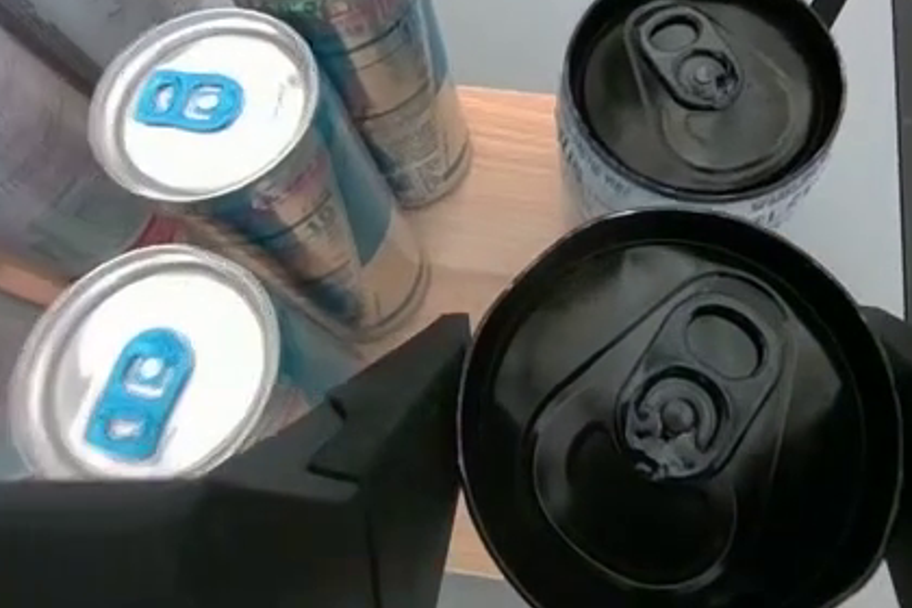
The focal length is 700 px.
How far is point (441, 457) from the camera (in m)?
0.08
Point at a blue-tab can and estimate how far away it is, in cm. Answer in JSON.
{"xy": [176, 363], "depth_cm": 13.9}
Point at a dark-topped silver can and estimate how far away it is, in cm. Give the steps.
Pixel: (702, 85)
Edge pixels: (562, 85), (843, 104)
Size in the image = sqrt((843 - 562)^2 + (104 - 85)^2) = 282 px
True size ≈ 5.4 cm
Distance = focal length * true size / size in the image = 700 * 5.4 / 282 = 13.4 cm
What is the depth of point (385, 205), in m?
0.22
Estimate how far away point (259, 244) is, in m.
0.18
